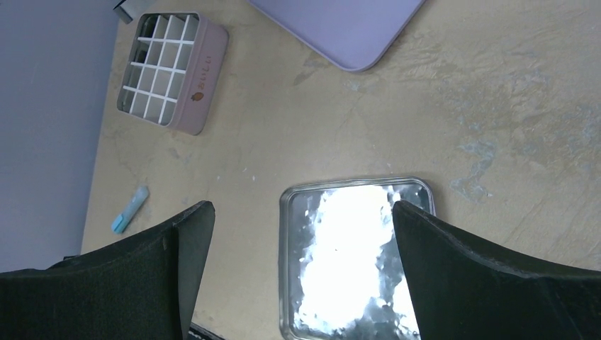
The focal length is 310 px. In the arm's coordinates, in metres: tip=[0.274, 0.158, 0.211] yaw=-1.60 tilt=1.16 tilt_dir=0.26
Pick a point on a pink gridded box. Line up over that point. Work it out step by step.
Pink gridded box: at (180, 42)
Where the gripper would land: (411, 218)
Gap right in the image ≈ -0.316 m
Gap up in the image ≈ 0.275 m
Image right, in the arm's axes = (cos(yaw), sin(yaw)) = (cos(-1.60), sin(-1.60)) = (-0.029, -1.000)
Image up, in the arm's axes = (-sin(yaw), cos(yaw)) = (1.000, -0.029)
Move = gap right × image right + gap up × image up = -0.316 × (-0.029, -1.000) + 0.275 × (1.000, -0.029) = (0.284, 0.308) m
New position = tip + move = (0.274, 0.158) + (0.284, 0.308) = (0.558, 0.466) m
Length of the move = √(0.284² + 0.308²) = 0.419 m
Lined up already (within 0.02 m)? 0.419 ≥ 0.02, so no
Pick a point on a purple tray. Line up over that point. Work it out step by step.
Purple tray: at (349, 28)
Where the gripper would land: (411, 218)
Gap right in the image ≈ -0.057 m
Gap up in the image ≈ 0.231 m
Image right, in the arm's axes = (cos(yaw), sin(yaw)) = (cos(-1.60), sin(-1.60)) = (-0.029, -1.000)
Image up, in the arm's axes = (-sin(yaw), cos(yaw)) = (1.000, -0.029)
Move = gap right × image right + gap up × image up = -0.057 × (-0.029, -1.000) + 0.231 × (1.000, -0.029) = (0.233, 0.050) m
New position = tip + move = (0.274, 0.158) + (0.233, 0.050) = (0.507, 0.208) m
Length of the move = √(0.233² + 0.050²) = 0.238 m
Lined up already (within 0.02 m)? 0.238 ≥ 0.02, so no
